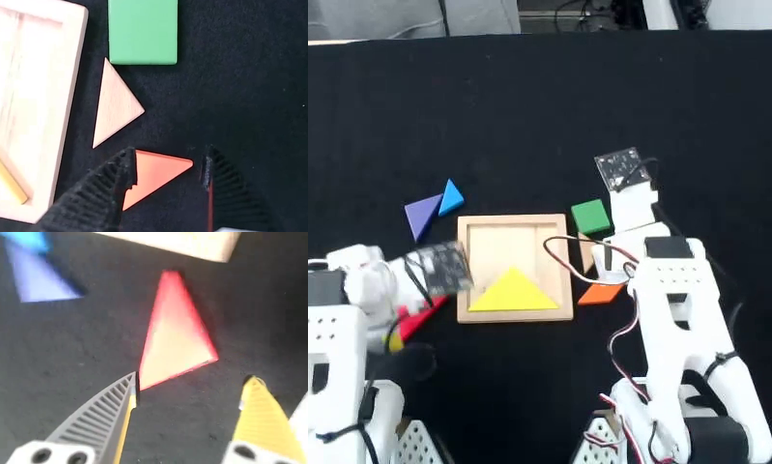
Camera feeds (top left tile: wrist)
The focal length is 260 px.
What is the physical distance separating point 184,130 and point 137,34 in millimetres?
60

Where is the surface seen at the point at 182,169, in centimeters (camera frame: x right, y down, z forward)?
(1.6, 3.0, 14.9)

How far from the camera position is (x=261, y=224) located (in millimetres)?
83

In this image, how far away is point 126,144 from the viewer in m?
0.153

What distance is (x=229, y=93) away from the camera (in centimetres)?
15.3

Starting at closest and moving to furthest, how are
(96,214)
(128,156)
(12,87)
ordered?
1. (96,214)
2. (128,156)
3. (12,87)

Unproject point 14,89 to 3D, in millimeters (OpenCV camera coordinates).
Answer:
(-76, -14, 145)

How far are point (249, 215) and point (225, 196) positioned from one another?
0.034 feet

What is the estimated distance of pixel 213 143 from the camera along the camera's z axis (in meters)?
0.156

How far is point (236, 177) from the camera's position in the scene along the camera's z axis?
106 millimetres

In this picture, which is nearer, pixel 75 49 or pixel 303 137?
pixel 75 49

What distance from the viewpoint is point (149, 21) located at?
0.138 meters

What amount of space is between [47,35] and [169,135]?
8.6 centimetres

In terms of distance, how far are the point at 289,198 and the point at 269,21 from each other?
4.21 inches

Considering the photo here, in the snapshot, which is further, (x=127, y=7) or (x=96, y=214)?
(x=127, y=7)

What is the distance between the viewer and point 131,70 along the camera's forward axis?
0.149 metres

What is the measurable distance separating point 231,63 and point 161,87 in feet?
0.138

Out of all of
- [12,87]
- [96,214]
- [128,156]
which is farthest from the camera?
[12,87]

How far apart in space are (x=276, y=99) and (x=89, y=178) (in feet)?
0.377

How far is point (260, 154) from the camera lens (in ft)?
0.521

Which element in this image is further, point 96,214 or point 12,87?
point 12,87

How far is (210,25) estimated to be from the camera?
148 millimetres

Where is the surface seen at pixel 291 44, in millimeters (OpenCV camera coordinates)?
(79, -41, 152)
